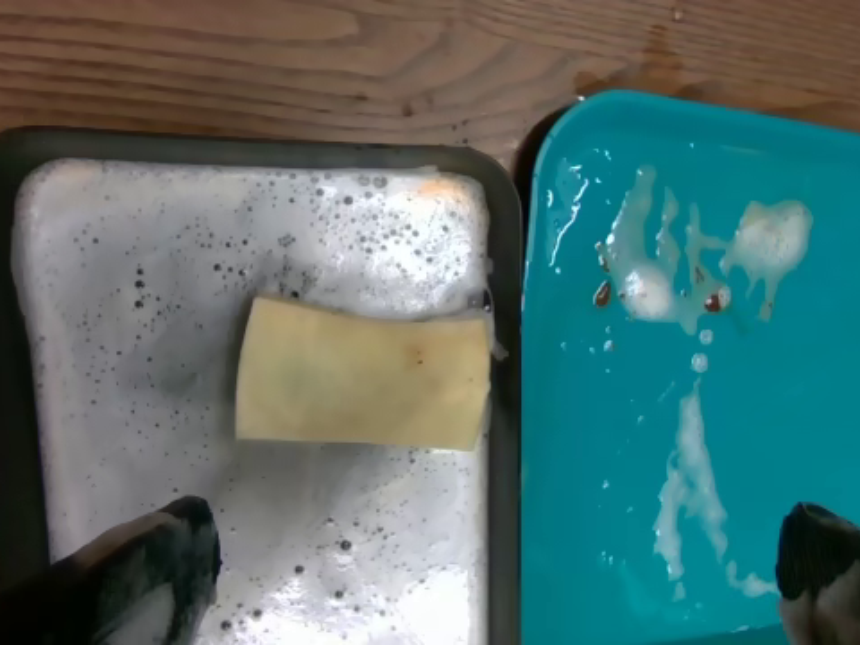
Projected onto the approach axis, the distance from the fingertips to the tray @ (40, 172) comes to 132 millimeters.
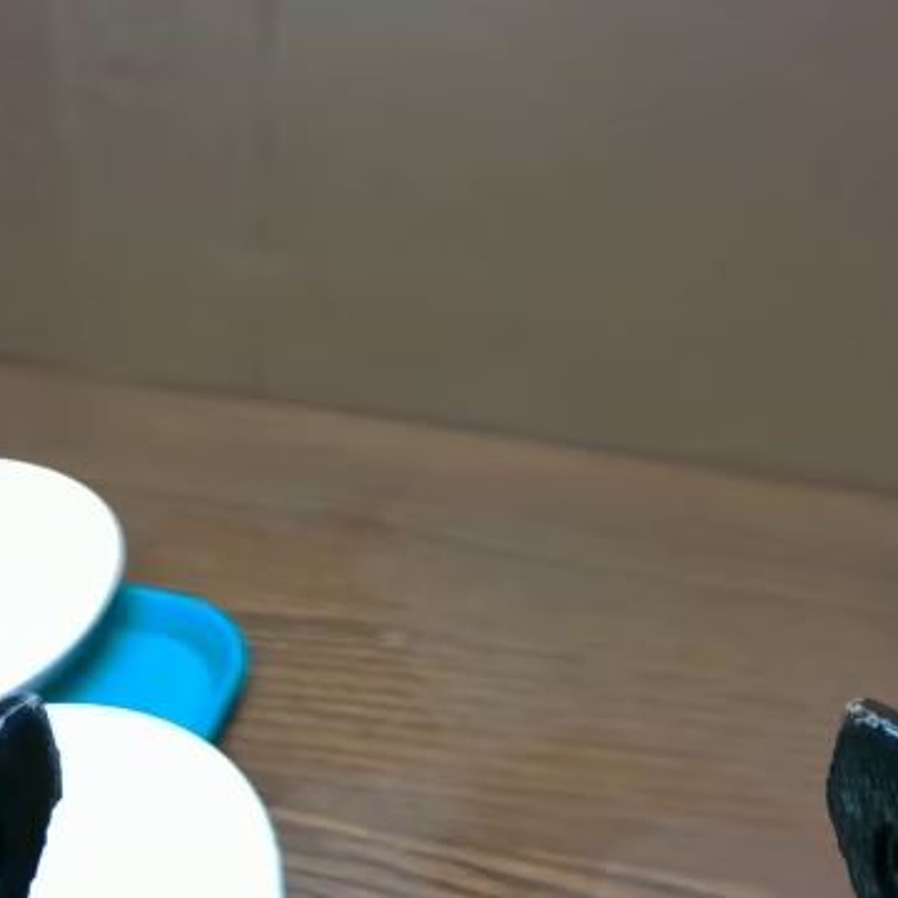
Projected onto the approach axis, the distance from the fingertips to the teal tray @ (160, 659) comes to 215 millimeters.
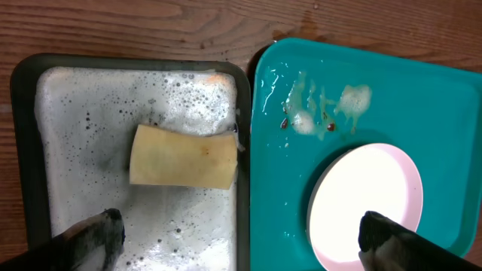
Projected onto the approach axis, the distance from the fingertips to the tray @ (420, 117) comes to 260 millimeters.
